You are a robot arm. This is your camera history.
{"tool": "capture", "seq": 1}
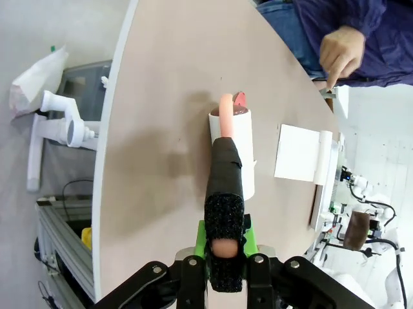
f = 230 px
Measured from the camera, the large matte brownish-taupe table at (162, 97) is 20.5 cm away.
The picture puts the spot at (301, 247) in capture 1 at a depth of 76.9 cm.
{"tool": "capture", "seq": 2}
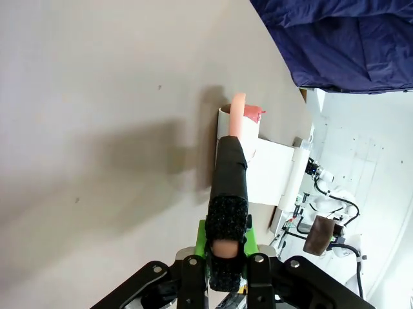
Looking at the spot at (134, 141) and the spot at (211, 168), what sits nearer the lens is the spot at (134, 141).
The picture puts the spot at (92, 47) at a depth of 10.9 cm.
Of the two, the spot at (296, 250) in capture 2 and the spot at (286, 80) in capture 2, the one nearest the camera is the spot at (286, 80) in capture 2.
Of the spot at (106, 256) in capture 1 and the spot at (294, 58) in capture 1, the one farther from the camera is the spot at (294, 58) in capture 1.
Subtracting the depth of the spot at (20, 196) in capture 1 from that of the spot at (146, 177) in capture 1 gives -48.9 cm.
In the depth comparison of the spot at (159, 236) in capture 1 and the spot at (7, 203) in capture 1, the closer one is the spot at (159, 236) in capture 1.
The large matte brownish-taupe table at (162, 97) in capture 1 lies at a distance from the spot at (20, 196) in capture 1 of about 86.0 cm.
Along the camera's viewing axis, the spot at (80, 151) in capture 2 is 12.5 cm out.
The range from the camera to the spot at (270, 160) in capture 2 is 35.9 cm.
